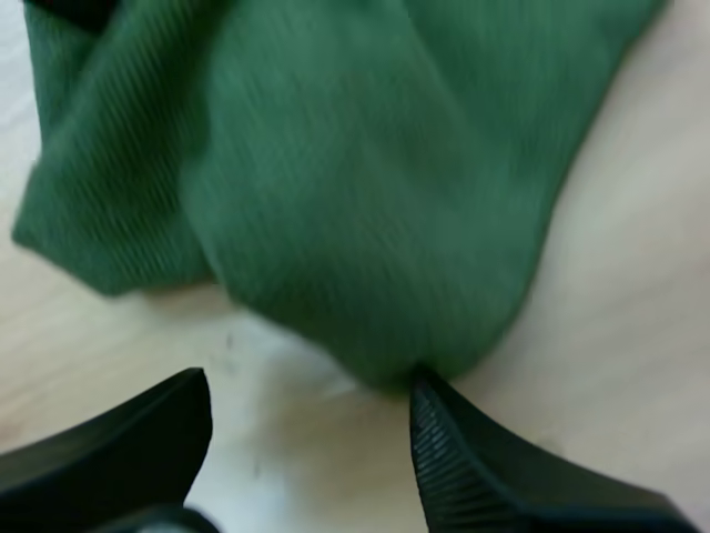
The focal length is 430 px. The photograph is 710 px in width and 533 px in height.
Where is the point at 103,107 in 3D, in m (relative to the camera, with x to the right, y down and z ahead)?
(-0.080, -0.051, 0.132)

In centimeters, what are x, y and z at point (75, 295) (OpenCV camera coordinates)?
(-11.5, 1.0, 17.3)

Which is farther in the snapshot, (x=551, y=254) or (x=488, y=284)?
(x=551, y=254)

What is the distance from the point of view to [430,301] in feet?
0.40

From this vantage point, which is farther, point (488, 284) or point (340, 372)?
point (340, 372)

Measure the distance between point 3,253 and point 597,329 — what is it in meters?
0.24

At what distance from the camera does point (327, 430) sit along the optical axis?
0.15 metres

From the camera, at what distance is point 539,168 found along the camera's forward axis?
147 millimetres

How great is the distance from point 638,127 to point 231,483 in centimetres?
19.7

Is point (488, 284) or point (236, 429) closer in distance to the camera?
point (488, 284)

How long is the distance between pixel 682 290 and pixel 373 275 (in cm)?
11.0

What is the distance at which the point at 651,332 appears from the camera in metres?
0.14

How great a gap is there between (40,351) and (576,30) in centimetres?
23.8

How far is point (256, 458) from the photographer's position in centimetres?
14.8

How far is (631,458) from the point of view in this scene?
5.23 inches

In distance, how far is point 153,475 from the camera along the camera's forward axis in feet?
0.30

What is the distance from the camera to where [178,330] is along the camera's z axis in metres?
0.16
